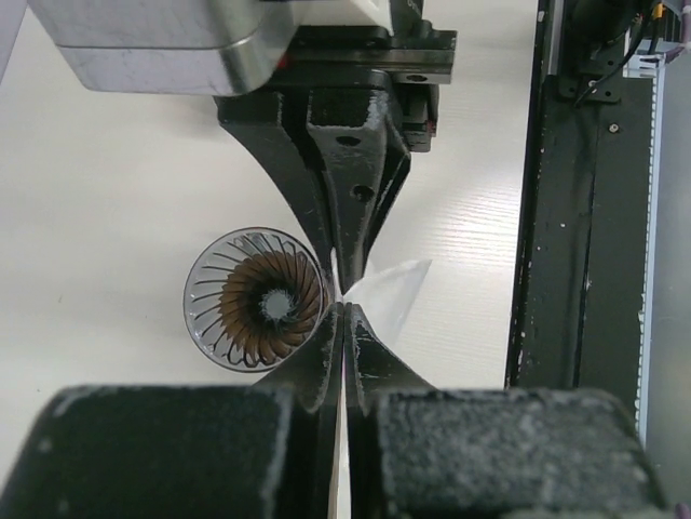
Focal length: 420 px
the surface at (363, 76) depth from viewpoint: 120mm
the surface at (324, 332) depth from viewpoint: 113mm
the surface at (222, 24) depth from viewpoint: 73mm
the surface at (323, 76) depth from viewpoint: 122mm
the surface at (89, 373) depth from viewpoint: 485mm
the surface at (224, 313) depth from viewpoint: 350mm
